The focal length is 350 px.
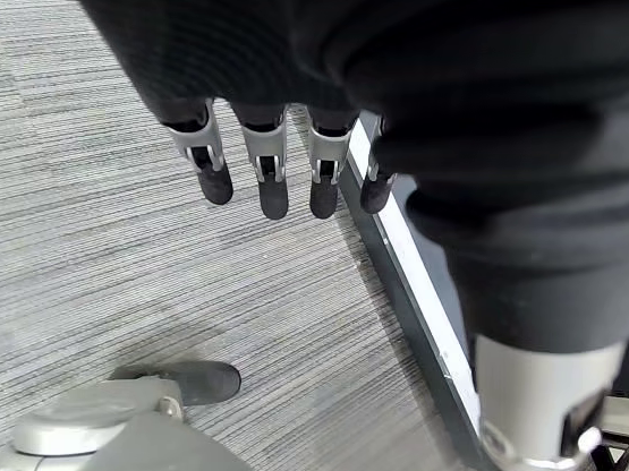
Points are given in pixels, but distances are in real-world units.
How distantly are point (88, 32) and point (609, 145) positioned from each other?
2.306 feet

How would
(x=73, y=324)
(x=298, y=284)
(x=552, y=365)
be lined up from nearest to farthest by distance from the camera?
(x=552, y=365) → (x=73, y=324) → (x=298, y=284)

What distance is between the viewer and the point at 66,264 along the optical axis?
0.473 meters

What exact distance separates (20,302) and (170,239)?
0.192 meters

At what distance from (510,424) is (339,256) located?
0.523 m

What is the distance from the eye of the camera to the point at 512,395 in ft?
0.228

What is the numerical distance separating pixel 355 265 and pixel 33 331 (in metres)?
0.453

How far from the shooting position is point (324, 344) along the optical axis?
54.3 cm

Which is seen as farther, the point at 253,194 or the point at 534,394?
the point at 253,194

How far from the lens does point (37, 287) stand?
1.500 ft

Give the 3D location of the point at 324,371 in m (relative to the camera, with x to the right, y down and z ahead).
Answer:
(0.016, 0.211, 0.532)

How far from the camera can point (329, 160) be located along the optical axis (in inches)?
6.25

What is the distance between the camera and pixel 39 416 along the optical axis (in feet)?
0.781

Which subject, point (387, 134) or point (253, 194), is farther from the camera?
point (253, 194)

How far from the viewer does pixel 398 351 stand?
0.577 meters

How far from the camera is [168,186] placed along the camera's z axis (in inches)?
21.23

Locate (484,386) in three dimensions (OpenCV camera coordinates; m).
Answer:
(0.037, 0.033, 0.075)

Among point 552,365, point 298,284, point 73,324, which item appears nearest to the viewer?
point 552,365

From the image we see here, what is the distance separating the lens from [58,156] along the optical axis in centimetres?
50.3

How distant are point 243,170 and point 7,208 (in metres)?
0.311

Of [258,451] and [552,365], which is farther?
[258,451]

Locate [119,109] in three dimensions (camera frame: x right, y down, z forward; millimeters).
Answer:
(-286, -184, 546)
